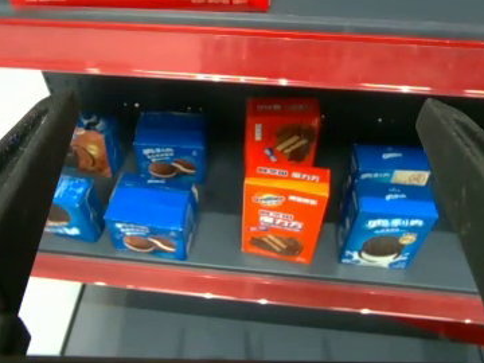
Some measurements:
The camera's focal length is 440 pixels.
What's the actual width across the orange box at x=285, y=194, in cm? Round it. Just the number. 12
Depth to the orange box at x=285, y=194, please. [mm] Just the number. 619
